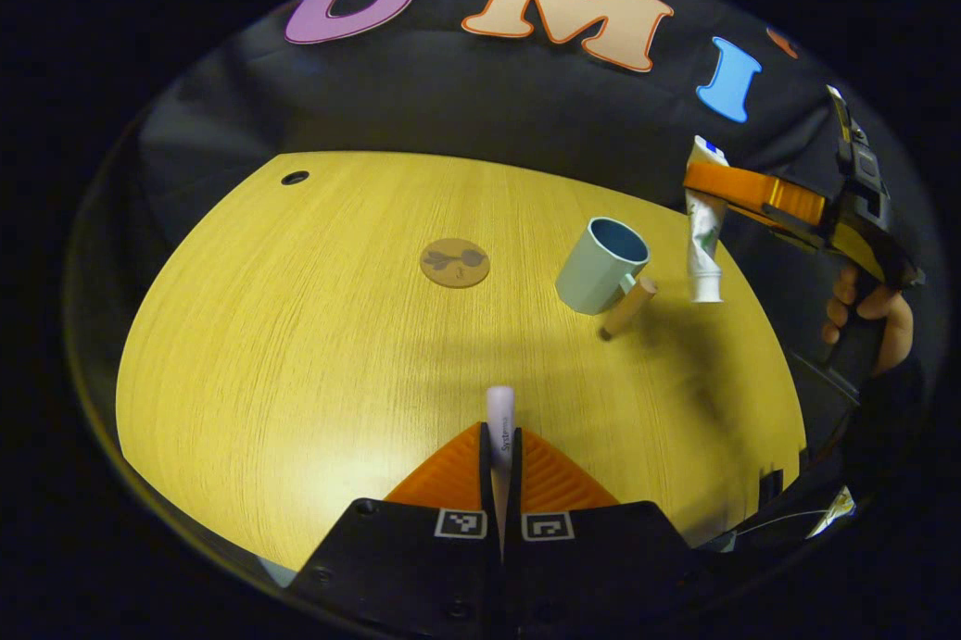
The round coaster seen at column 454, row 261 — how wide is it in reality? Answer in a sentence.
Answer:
That'd be about 8.4 cm.
